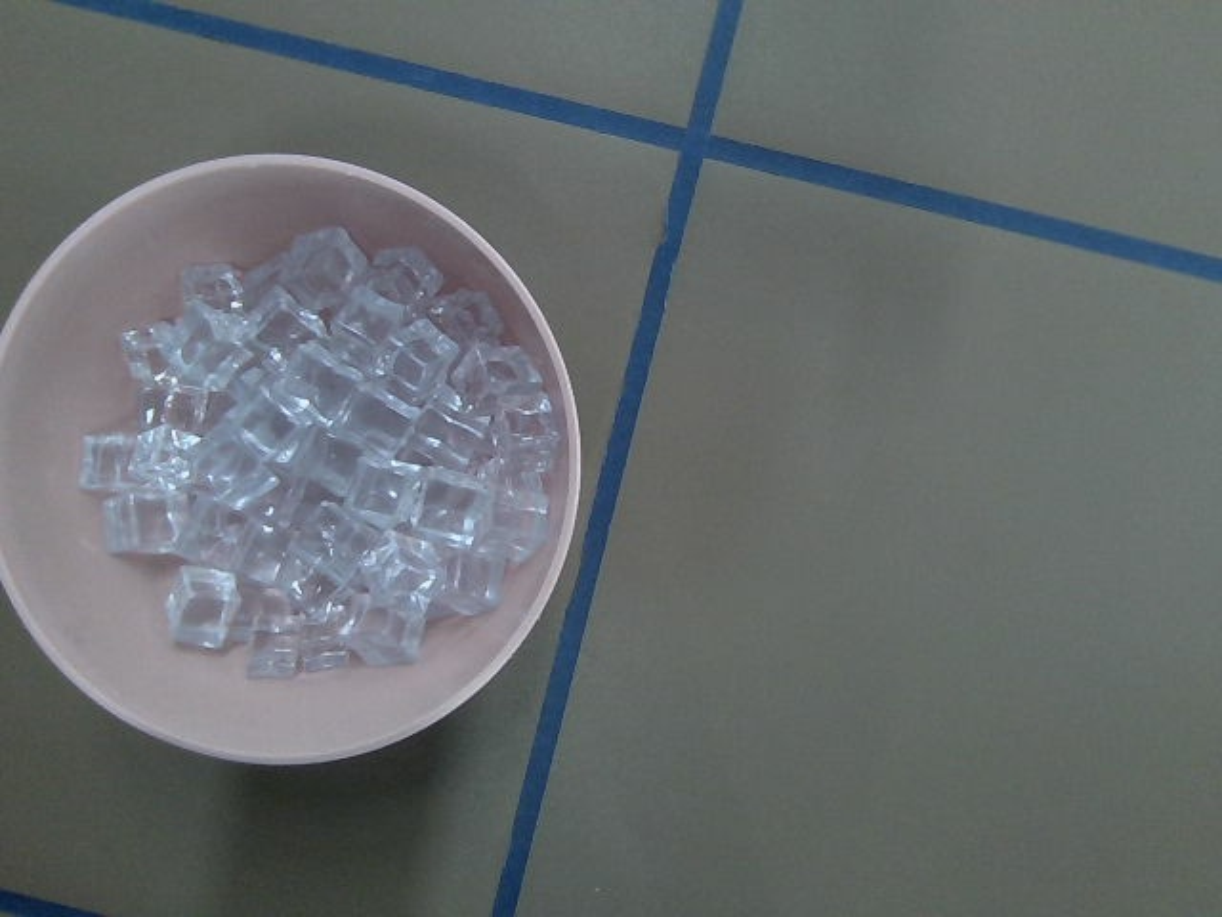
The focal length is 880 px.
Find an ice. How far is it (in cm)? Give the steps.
Position in the image: (201, 606)
Edge pixels: (188, 645), (214, 569)
Apparent size = √((214 - 188)² + (645 - 569)²) = 80 px
Actual size ≈ 3.0 cm
Depth = focal length × actual size / apparent size = 880 × 3.0 / 80 = 33.0 cm
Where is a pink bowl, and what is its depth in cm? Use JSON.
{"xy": [90, 606], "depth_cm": 32.3}
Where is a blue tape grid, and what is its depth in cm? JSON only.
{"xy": [694, 142], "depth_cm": 38.1}
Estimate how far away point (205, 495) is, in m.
0.34
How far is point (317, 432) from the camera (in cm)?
33.1
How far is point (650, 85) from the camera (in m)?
0.38
